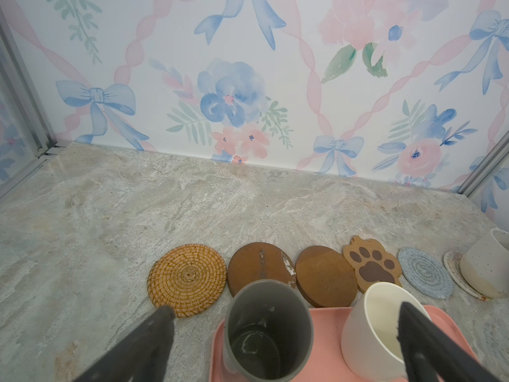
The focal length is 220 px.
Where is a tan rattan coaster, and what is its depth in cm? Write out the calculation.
Pixel: (187, 276)
Edge pixels: (166, 254), (208, 307)
Size in the image = √((208 - 166)² + (307 - 254)²) = 68 px
Real size ≈ 10.3 cm
Depth = focal length · real size / size in the image = 220 · 10.3 / 68 = 33.3 cm
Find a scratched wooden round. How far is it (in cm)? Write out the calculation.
Pixel: (259, 261)
Edge pixels: (227, 271), (293, 263)
Size in the image = √((293 - 227)² + (271 - 263)²) = 66 px
Real size ≈ 10.8 cm
Depth = focal length · real size / size in the image = 220 · 10.8 / 66 = 36.0 cm
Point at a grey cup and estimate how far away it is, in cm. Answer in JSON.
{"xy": [268, 326], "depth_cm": 27.6}
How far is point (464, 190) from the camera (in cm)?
76.2
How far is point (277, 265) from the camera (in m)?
0.366
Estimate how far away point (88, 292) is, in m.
0.285
